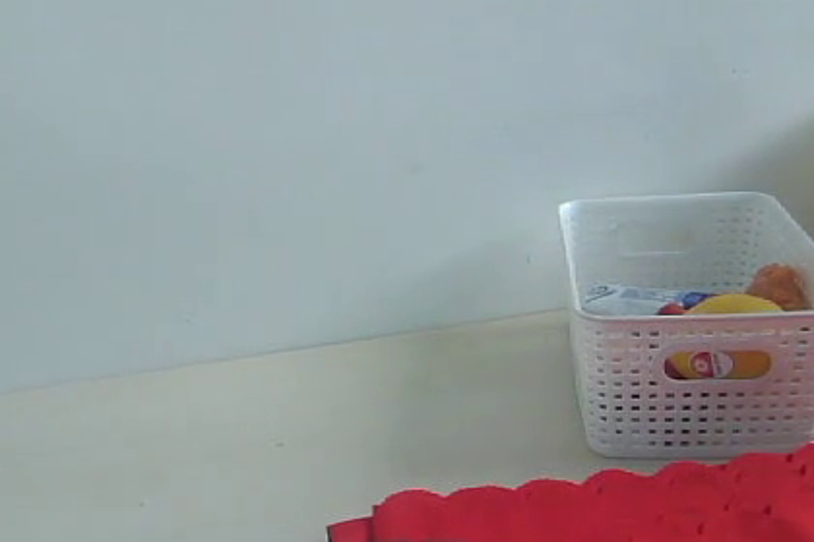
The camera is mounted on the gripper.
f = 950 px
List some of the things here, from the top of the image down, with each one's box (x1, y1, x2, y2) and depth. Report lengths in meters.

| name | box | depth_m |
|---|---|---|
| brown toy | [746, 263, 812, 312] | 0.577 |
| yellow toy | [686, 294, 783, 316] | 0.523 |

